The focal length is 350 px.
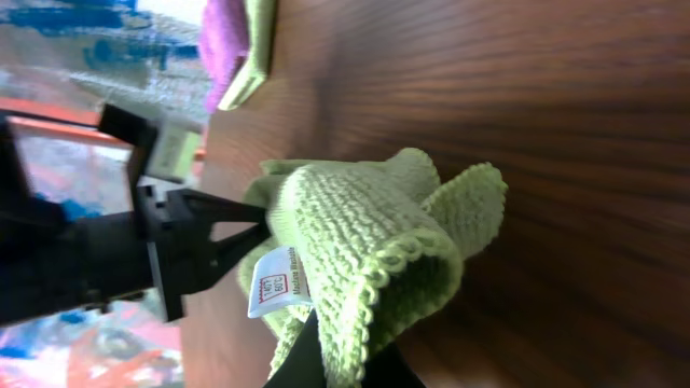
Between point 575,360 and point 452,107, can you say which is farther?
point 452,107

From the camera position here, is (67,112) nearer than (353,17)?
No

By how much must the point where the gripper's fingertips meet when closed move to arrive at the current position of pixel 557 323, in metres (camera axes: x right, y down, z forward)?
(0.061, 0.002, 0.002)

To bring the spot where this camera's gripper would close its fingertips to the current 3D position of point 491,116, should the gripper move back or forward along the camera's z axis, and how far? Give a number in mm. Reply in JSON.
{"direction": "forward", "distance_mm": 31}

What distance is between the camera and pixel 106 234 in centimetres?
21.8

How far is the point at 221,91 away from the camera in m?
0.468

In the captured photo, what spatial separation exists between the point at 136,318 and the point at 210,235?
1.081 m

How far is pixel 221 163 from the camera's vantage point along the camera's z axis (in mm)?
627

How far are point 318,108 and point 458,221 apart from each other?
18.4 centimetres

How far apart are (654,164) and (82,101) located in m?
1.164

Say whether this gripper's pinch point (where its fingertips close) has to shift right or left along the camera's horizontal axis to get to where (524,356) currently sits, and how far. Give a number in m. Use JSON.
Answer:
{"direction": "right", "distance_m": 0.055}

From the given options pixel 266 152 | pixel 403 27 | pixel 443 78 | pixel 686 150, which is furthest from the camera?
pixel 266 152

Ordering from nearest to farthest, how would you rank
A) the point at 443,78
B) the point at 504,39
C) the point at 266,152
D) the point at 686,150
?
the point at 686,150 → the point at 504,39 → the point at 443,78 → the point at 266,152

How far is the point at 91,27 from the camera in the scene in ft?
2.965

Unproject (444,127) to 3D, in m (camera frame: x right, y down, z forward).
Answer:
(0.043, -0.027, 0.145)

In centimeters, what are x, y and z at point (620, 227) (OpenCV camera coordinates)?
(7.0, 0.9, 8.7)

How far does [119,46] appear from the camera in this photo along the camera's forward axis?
94.0 cm

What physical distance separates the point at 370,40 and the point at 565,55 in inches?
5.00

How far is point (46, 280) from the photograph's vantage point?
0.195m

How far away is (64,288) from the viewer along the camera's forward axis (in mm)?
200

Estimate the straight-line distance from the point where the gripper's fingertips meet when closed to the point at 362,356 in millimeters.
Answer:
35

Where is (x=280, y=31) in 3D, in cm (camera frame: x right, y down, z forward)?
(-6.7, -17.8, 38.6)

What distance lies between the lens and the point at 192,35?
3.318 ft

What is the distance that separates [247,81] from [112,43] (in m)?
0.763

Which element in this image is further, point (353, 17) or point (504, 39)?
point (353, 17)

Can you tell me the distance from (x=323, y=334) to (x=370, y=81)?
0.543 ft

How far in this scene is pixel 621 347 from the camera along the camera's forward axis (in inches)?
3.30
